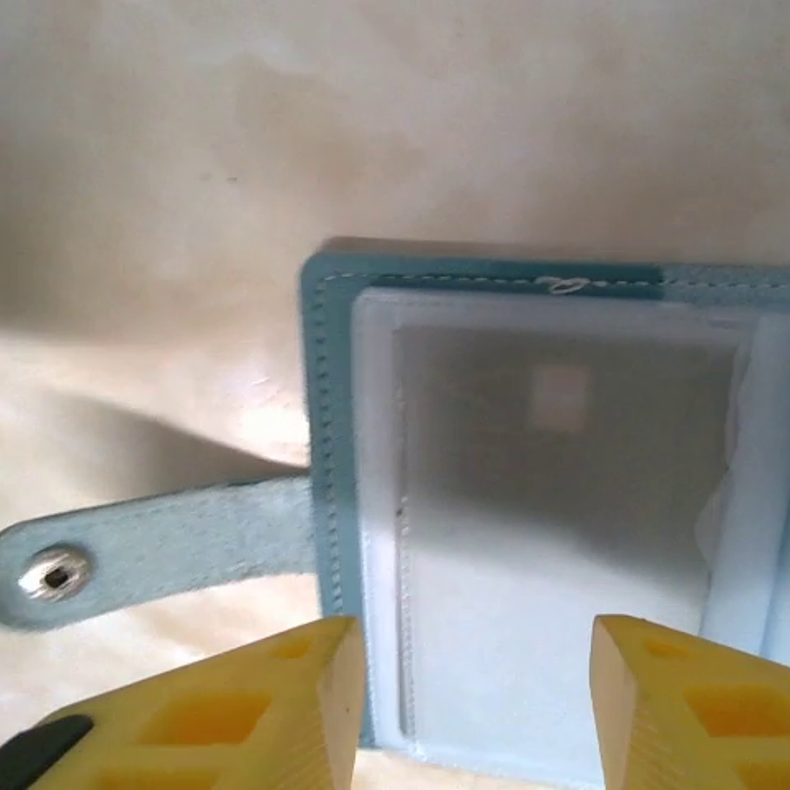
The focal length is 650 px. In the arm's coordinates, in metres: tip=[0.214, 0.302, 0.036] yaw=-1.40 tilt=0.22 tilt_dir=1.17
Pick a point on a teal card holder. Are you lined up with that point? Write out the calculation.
Teal card holder: pixel (328, 428)
Going straight down, the gripper lands at: (500, 563)
Offset right in the picture ≈ -0.032 m
Offset up in the picture ≈ 0.023 m
Picture right, in the arm's axes = (cos(yaw), sin(yaw)) = (cos(-1.40), sin(-1.40)) = (0.170, -0.985)
Picture up, in the arm's axes = (-sin(yaw), cos(yaw)) = (0.985, 0.170)
Move = offset right * picture right + offset up * picture up = -0.032 * (0.170, -0.985) + 0.023 * (0.985, 0.170) = (0.017, 0.035) m
Goal = tip + move = (0.214, 0.302) + (0.017, 0.035) = (0.231, 0.337) m
Length of the move = sqrt(0.017^2 + 0.035^2) = 0.039 m
Lined up (within 0.02 m)? 0.039 >= 0.02, so no
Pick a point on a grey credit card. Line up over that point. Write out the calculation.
Grey credit card: pixel (557, 478)
Going straight down, the gripper lands at: (500, 563)
Offset right in the picture ≈ 0.009 m
Offset up in the picture ≈ 0.016 m
Picture right, in the arm's axes = (cos(yaw), sin(yaw)) = (cos(-1.40), sin(-1.40)) = (0.170, -0.985)
Picture up, in the arm's axes = (-sin(yaw), cos(yaw)) = (0.985, 0.170)
Move = offset right * picture right + offset up * picture up = 0.009 * (0.170, -0.985) + 0.016 * (0.985, 0.170) = (0.017, -0.006) m
Goal = tip + move = (0.214, 0.302) + (0.017, -0.006) = (0.231, 0.296) m
Length of the move = sqrt(0.017^2 + (-0.006)^2) = 0.018 m
Already lined up (within 0.02 m)? 0.018 < 0.02, so yes
